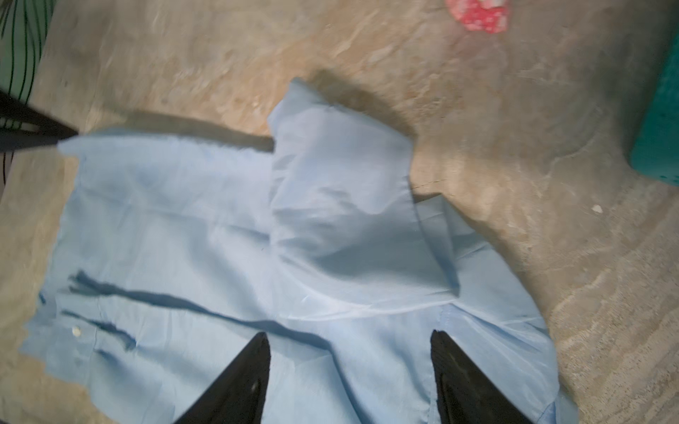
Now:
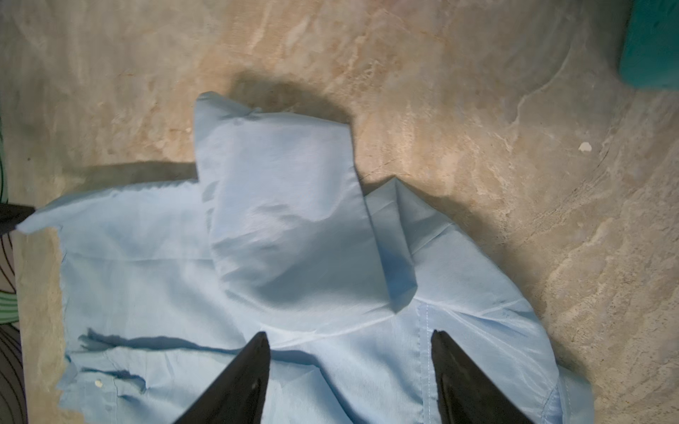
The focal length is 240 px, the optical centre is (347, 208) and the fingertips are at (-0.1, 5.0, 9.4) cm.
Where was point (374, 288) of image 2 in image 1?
[428, 278]
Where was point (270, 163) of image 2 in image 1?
[344, 153]
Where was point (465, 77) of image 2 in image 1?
[514, 130]
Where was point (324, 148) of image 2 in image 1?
[391, 154]
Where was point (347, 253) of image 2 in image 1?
[402, 246]
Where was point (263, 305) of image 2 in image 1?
[321, 273]
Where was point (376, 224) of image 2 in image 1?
[425, 228]
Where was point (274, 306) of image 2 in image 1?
[332, 276]
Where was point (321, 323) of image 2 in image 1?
[378, 299]
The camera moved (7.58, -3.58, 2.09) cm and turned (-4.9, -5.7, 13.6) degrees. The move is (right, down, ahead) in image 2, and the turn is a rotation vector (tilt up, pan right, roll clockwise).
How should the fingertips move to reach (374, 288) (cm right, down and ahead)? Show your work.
Same point in image 1: (428, 278)
Lens distortion: small
Corrected for the turn = (428, 278) rotated by (4.9, 5.7, -13.6) degrees = (466, 235)
Disparity in x = 466 − 374 = 92 px
Pixels from centre = 466 − 347 = 119 px
Depth = (focal length × move right − pixels from centre × move ahead) / disparity = (240 × 7.58 − 119 × 2.09) / 92 = (1819.2 − 248.71) / 92 = 1570.49 / 92 = 17.1 cm
Right of the camera ≈ 1.9 cm
Down from the camera ≈ 5.3 cm
Offset = (right, down, depth) − fingertips = (1.9, 5.3, 17.1) − (-0.1, 5.0, 9.4) = (2.0, 0.3, 7.7) cm
Would the fingertips close on that exact spot? no
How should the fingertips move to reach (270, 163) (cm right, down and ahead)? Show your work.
Same point in image 1: (344, 153)
Lens distortion: small
Corrected for the turn = (344, 153) rotated by (4.9, 5.7, -13.6) degrees = (352, 130)
Disparity in x = 352 − 270 = 82 px
Pixels from centre = 352 − 347 = 5 px
Depth = (focal length × move right − pixels from centre × move ahead) / disparity = (240 × 7.58 − 5 × 2.09) / 82 = (1819.2 − 10.45) / 82 = 1808.75 / 82 = 22.1 cm
Right of the camera ≈ -7.1 cm
Down from the camera ≈ -3.9 cm
Offset = (right, down, depth) − fingertips = (-7.1, -3.9, 22.1) − (-0.1, 5.0, 9.4) = (-7.0, -8.9, 12.7) cm
Would the fingertips close on that exact spot? no
